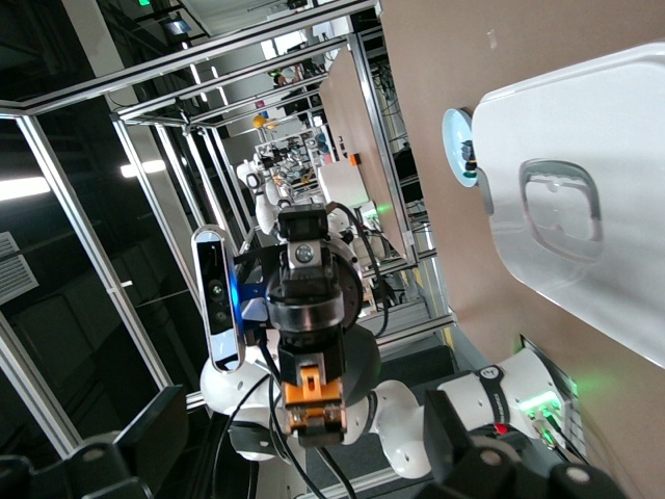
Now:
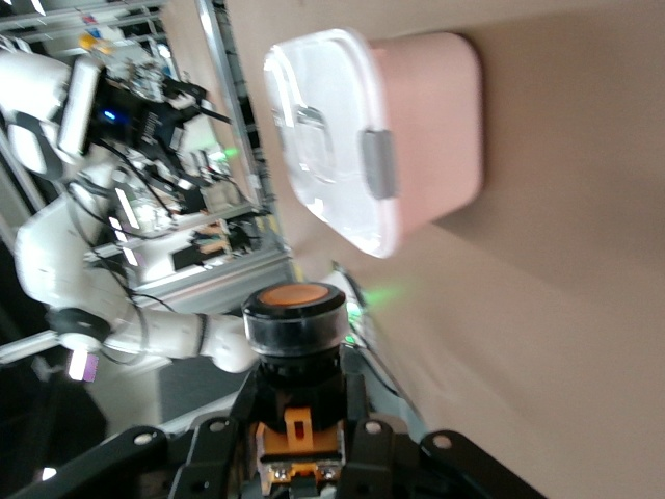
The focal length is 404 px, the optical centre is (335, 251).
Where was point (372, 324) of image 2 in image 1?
[580, 422]
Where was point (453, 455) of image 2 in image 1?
on the gripper
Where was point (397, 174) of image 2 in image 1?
out of view
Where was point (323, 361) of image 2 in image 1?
moved
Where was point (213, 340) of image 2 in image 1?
[382, 422]
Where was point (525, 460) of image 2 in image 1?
out of view
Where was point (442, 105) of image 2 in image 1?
out of view
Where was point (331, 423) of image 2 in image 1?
moved
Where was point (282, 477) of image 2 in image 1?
out of view
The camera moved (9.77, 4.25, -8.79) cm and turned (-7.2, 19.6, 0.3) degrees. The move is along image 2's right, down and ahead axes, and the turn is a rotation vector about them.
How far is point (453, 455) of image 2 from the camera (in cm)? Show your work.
In image 1: it moves with the camera, so can't triangulate
Estimated depth ≈ 10.3 cm
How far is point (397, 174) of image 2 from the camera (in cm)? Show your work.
In image 1: out of view, so can't triangulate
Estimated depth ≈ 38.1 cm
